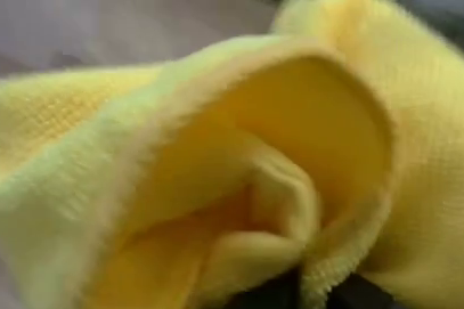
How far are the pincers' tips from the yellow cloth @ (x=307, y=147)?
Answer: 40 millimeters
